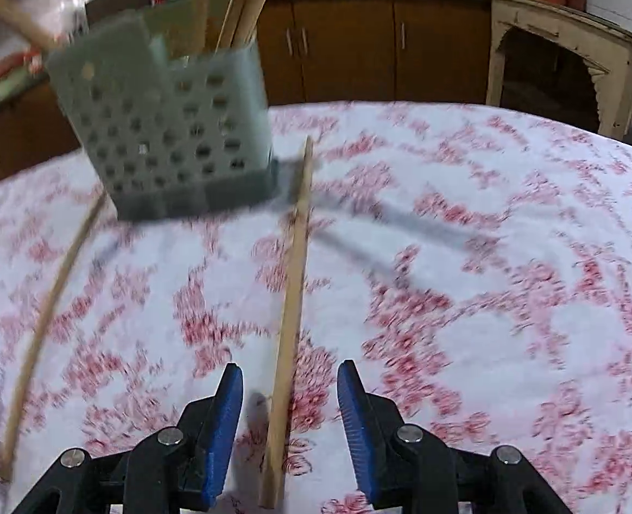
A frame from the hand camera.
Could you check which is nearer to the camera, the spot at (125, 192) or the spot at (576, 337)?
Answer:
spot at (576, 337)
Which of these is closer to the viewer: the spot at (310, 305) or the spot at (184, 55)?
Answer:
spot at (310, 305)
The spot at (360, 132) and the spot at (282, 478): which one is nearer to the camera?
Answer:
spot at (282, 478)
